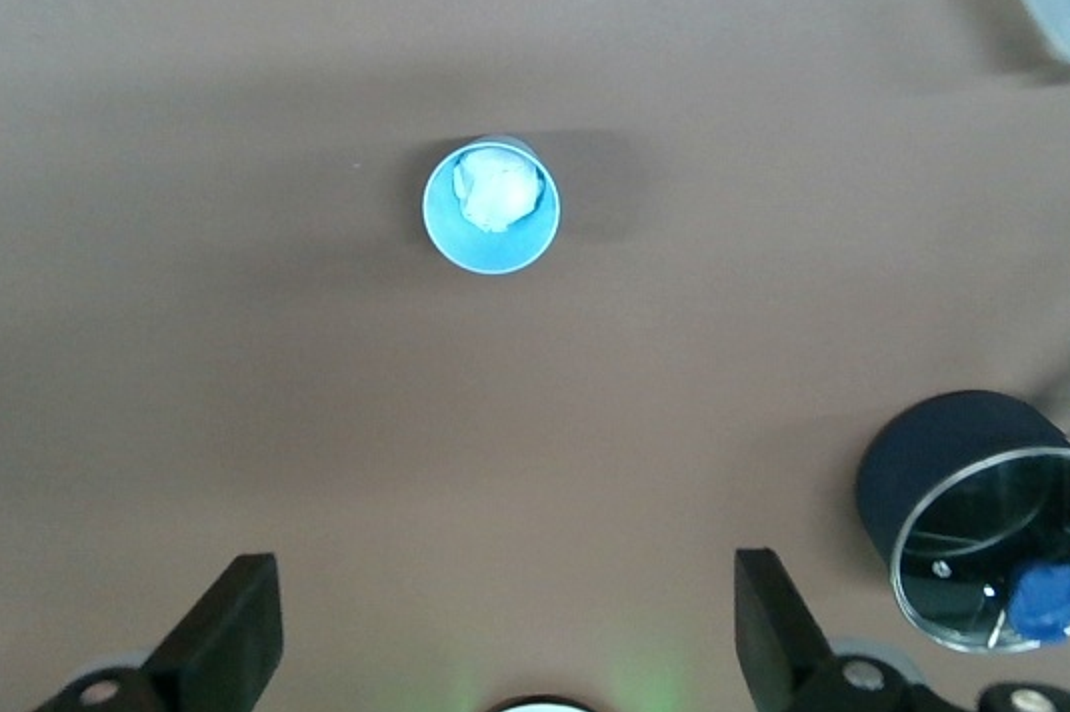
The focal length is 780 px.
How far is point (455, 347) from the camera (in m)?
0.555
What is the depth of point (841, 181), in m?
0.513
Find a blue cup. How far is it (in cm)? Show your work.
Location: (491, 255)
Opposite edges: (430, 238), (550, 178)
Size in pixels = √((550 - 430)² + (238 - 178)²) = 134 px
True size ≈ 8.4 cm
Distance = focal length × true size / size in pixels = 780 × 8.4 / 134 = 48.9 cm
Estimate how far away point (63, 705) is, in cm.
10.1
